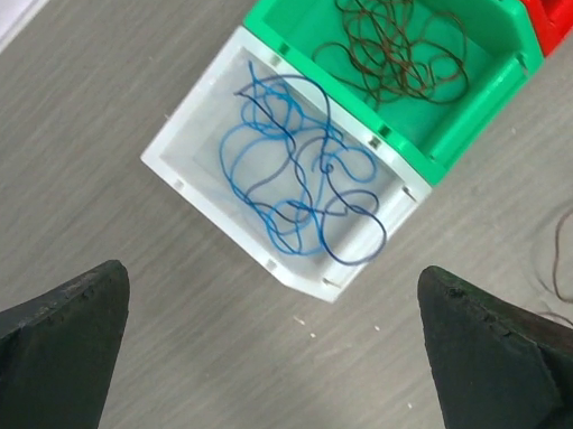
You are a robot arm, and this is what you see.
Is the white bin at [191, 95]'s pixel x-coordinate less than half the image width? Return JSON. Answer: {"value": "yes"}
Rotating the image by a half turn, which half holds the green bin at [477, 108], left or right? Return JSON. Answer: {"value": "left"}
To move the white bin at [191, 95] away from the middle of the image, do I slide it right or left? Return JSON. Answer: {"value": "left"}
